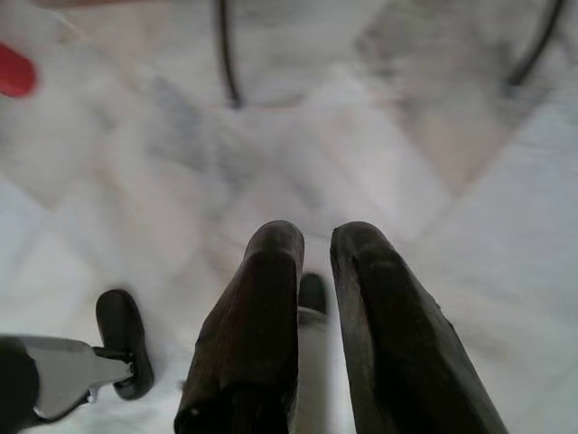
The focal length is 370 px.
Q1. Let me know the depth of the point at x=178, y=326. Answer in metres. Tell me briefly.
A1. 0.670 m, roughly.

Q2. what is distance of the point at x=49, y=410 to the camera
Answer in metres. Tell me briefly.
A2. Close to 0.395 m.

Q3. In this picture, how far from the camera is the point at x=119, y=41, in metres? Tell me briefly.
A3. About 0.772 m from the camera.

Q4. Depth estimate for the point at x=472, y=174, please. Answer in metres. Tell me briefly.
A4. Estimated at 0.617 m.

Q5. What's the range from the camera to the point at x=99, y=77, in metres? Tell me briefly.
A5. Somewhere near 0.769 m.

Q6. From this vantage point, how far off is the point at x=324, y=149, in metres? Tell me briefly.
A6. Roughly 0.642 m.

